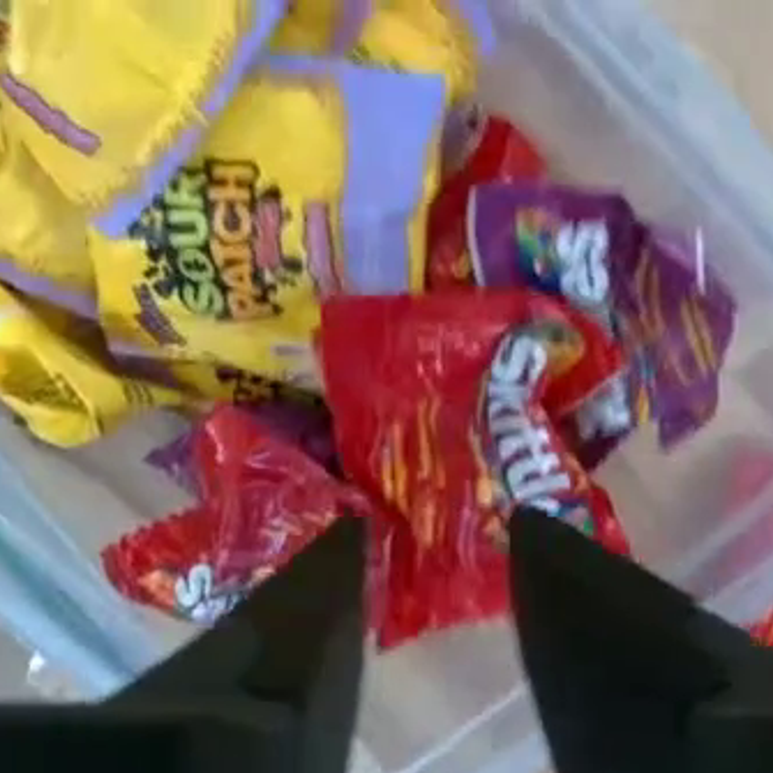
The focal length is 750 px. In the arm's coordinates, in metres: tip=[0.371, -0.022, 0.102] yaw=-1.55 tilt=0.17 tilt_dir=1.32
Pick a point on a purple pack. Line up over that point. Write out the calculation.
Purple pack: at (624, 287)
Going straight down, the gripper lands at: (469, 428)
Gap right in the image ≈ 0.031 m
Gap up in the image ≈ 0.028 m
Image right, in the arm's axes = (cos(yaw), sin(yaw)) = (cos(-1.55), sin(-1.55)) = (0.021, -1.000)
Image up, in the arm's axes = (-sin(yaw), cos(yaw)) = (1.000, 0.021)
Move = gap right × image right + gap up × image up = 0.031 × (0.021, -1.000) + 0.028 × (1.000, 0.021) = (0.029, -0.030) m
Target = tip + move = (0.371, -0.022) + (0.029, -0.030) = (0.400, -0.052) m
Length of the move = √(0.029² + (-0.030)²) = 0.042 m
Lined up before the move (within 0.02 m)? 0.042 ≥ 0.02, so no
